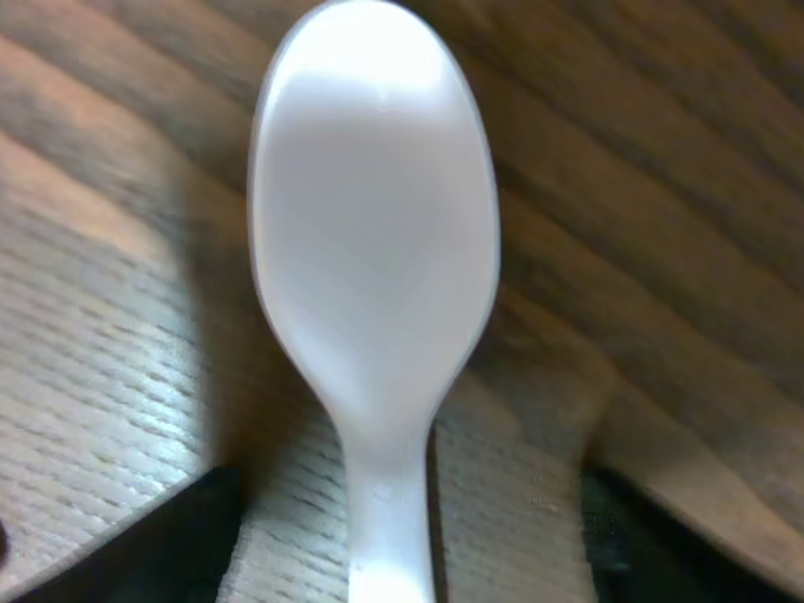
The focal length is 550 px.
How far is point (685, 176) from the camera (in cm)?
7.9
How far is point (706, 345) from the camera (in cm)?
8.8
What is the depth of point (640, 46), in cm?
7.3
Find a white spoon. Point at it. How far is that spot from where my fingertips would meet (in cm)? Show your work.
Where the fingertips would meet: at (398, 495), depth ≈ 9.5 cm
White spoon: at (376, 235), depth ≈ 7.0 cm
Forward = object depth - fingertip depth = 7.0 - 9.5 = -2.5 cm
Right of the fingertips ≈ -0.3 cm
Down from the fingertips ≈ -4.2 cm
Straight-line distance = √(forward² + right² + down²) = √((-2.5)² + (-0.3)² + (-4.2)²) = 4.9 cm
